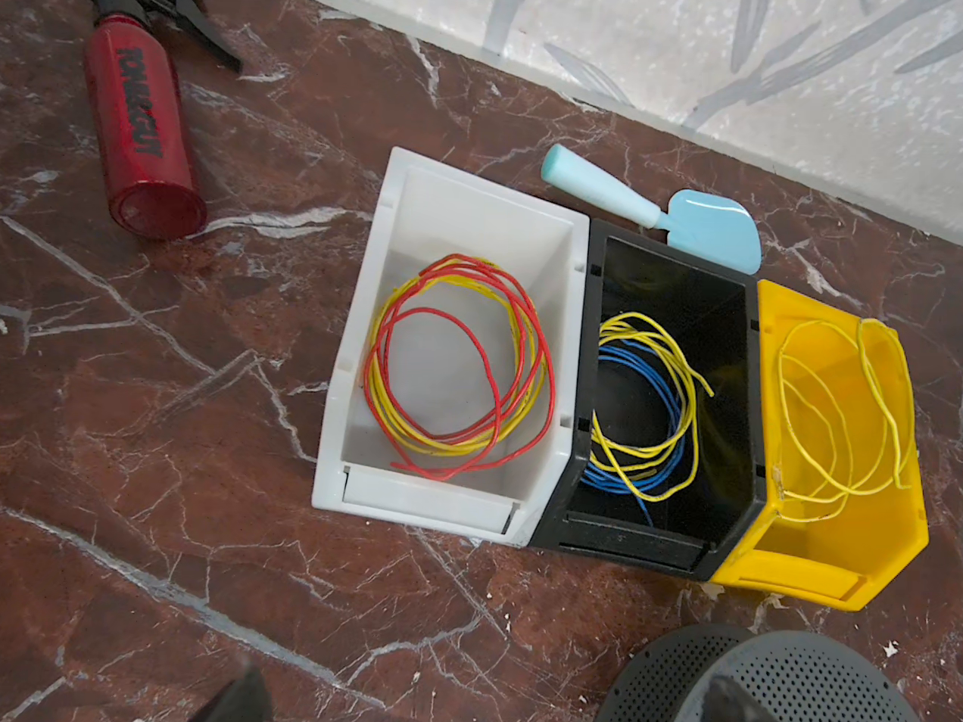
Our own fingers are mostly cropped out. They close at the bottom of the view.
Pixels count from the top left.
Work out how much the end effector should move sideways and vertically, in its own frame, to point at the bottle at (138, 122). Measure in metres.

left 0.182, up 0.098

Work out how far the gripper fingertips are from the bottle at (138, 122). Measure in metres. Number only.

0.327

